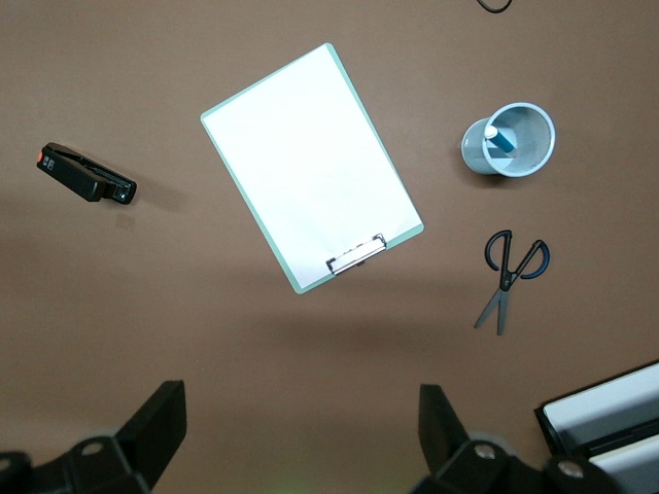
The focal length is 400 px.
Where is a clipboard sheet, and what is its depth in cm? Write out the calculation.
Location: (296, 139)
Endpoints: (264, 78), (352, 248)
Size in the image = √((352 − 264)² + (248 − 78)²) = 191 px
True size ≈ 28.4 cm
Distance = focal length × true size ÷ size in the image = 400 × 28.4 ÷ 191 = 59.5 cm
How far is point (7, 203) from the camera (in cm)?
62.2
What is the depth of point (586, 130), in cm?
57.9
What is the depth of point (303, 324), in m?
0.632
